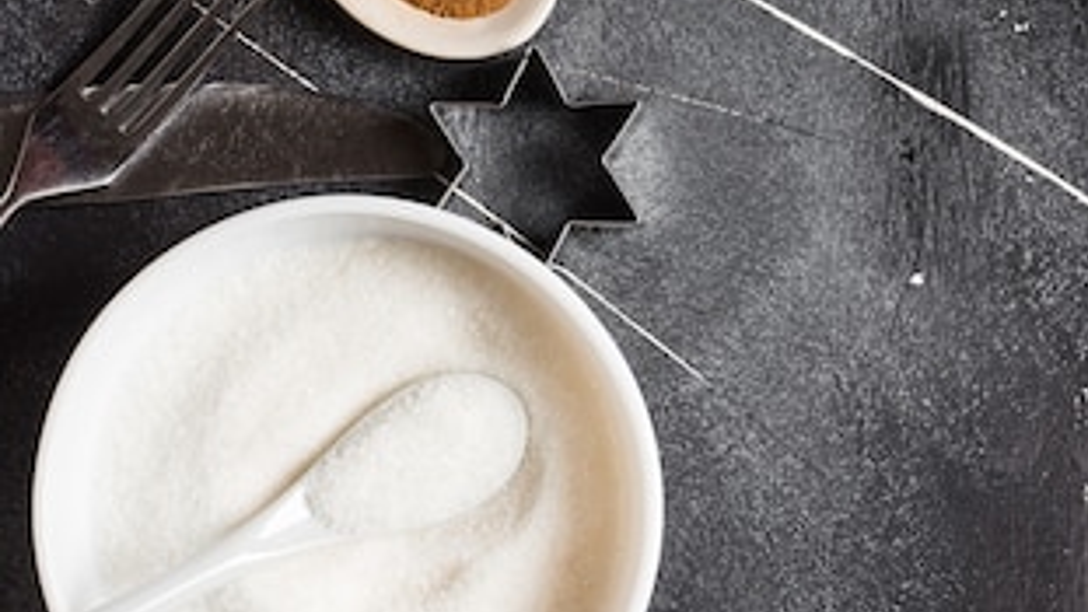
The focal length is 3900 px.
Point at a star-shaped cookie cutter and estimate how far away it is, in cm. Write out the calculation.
Pixel: (537, 159)
Endpoints: (432, 106), (634, 218)
Size in the image = sqrt((634 - 432)**2 + (218 - 106)**2) = 231 px
Actual size ~ 4.3 cm
Depth = focal length * actual size / size in the image = 3900 * 4.3 / 231 = 72.6 cm
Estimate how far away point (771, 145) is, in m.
0.735
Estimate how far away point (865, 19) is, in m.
0.737
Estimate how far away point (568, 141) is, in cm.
72.7
